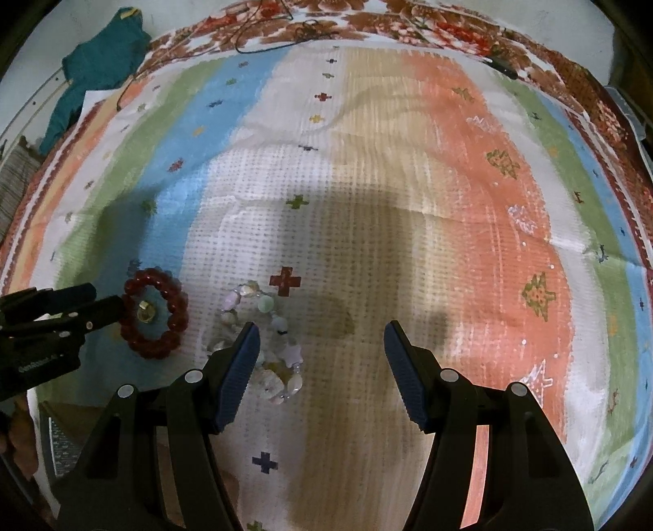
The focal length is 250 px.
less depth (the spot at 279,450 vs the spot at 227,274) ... spot at 279,450
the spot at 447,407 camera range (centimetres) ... 6.2
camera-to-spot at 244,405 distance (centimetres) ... 12.8
